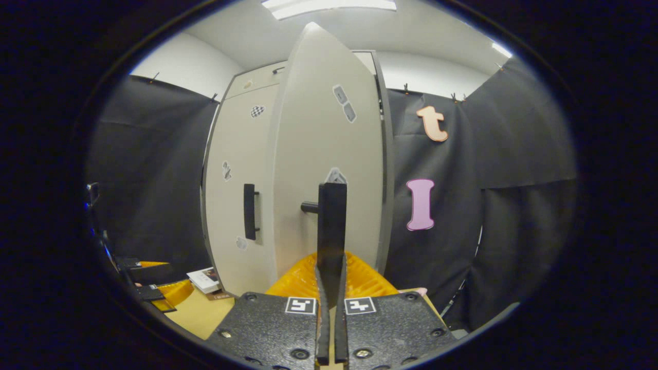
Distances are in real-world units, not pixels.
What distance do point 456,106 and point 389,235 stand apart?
1128 millimetres

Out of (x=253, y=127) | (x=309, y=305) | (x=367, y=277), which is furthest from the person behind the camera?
(x=253, y=127)

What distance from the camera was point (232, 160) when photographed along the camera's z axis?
38.4cm

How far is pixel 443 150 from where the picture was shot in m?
0.76

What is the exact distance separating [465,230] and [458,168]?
422mm

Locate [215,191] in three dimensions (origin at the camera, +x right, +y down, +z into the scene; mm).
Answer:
(-331, 8, 394)

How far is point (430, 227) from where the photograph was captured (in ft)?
2.53

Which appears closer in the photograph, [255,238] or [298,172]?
[298,172]

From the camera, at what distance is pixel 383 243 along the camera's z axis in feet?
1.01

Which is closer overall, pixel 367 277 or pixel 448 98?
pixel 367 277

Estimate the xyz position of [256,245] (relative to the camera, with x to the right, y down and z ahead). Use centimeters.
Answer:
(-19.0, 16.7, 37.3)

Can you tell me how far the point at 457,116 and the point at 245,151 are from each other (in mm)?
1180

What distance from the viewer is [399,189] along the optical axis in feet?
2.71

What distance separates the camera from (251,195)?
1.099 feet

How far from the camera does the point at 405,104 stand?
0.85 metres

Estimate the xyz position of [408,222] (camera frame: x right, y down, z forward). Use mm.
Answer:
(425, 204, 802)

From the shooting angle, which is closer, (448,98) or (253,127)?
(253,127)

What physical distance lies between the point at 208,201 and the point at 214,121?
0.30 metres

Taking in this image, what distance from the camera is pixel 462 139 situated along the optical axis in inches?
28.33

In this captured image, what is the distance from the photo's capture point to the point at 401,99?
85.0 centimetres

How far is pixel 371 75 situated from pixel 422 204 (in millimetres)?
742

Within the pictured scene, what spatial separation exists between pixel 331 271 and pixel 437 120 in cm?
107.8

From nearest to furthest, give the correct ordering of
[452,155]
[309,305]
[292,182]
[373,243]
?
[309,305], [292,182], [373,243], [452,155]
